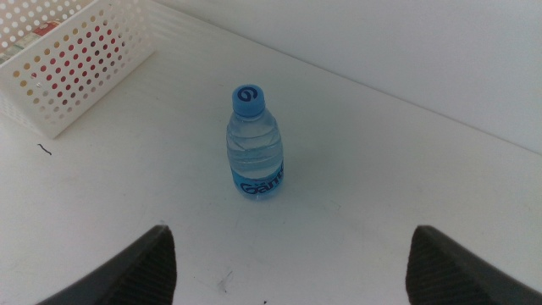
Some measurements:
1. The bottle seen at (x=252, y=135): still ahead of the fingertips after they advance 100 millimetres in the direction they face?
Yes
2. For alignment with the bottle seen at (x=252, y=135), would you move the gripper left or right?
Left
